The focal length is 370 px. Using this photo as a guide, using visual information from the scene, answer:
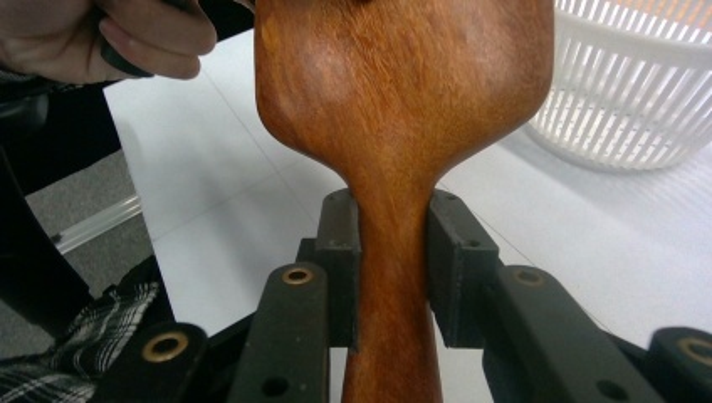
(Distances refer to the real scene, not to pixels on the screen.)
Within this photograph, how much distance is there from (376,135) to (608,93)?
199 mm

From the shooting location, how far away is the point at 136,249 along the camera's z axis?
1.13 metres

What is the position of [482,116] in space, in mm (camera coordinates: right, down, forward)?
(31, -20, 88)

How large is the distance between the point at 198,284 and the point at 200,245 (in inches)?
1.23

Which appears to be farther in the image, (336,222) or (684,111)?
(684,111)

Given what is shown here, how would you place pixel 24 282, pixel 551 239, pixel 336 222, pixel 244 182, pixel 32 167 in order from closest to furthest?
pixel 336 222, pixel 551 239, pixel 244 182, pixel 24 282, pixel 32 167

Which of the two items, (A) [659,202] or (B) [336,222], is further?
(A) [659,202]

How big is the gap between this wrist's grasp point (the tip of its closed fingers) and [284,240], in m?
0.16

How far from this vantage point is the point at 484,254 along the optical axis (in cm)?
7.1

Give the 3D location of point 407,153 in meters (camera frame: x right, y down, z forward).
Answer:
(0.012, -0.011, 0.088)

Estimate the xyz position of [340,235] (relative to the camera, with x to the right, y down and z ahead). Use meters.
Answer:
(-0.003, 0.007, 0.077)

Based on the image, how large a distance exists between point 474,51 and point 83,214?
4.957 feet

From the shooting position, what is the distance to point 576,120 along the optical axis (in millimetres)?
242

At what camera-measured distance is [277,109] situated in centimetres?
9.0

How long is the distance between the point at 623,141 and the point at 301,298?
25.1 cm

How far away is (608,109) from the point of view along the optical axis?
222 millimetres

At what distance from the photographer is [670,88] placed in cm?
19.5

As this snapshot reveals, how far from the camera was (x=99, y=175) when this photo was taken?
4.434ft

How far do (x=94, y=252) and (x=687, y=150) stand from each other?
1394 mm

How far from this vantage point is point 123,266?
3.615ft

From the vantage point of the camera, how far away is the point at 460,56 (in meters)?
0.09

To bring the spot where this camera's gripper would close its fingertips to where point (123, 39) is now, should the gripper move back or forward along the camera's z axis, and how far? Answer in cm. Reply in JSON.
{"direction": "forward", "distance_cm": 4.8}

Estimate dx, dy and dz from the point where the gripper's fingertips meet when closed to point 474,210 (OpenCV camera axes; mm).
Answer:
(72, 0, 137)

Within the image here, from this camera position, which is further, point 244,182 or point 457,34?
point 244,182

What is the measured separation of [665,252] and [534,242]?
0.07 metres

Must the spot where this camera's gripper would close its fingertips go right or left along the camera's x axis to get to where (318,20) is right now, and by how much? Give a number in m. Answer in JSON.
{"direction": "left", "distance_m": 0.018}

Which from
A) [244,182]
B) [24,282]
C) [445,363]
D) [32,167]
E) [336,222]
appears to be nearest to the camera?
[336,222]
